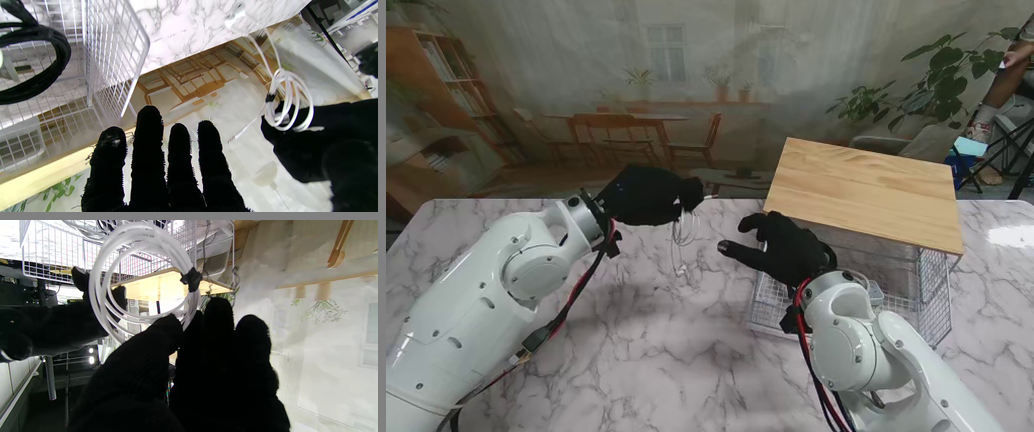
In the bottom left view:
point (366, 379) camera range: 359 millimeters
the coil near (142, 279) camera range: 317 millimeters
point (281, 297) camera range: 538 millimeters
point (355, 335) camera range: 382 millimeters
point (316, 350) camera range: 444 millimeters
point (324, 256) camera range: 455 millimeters
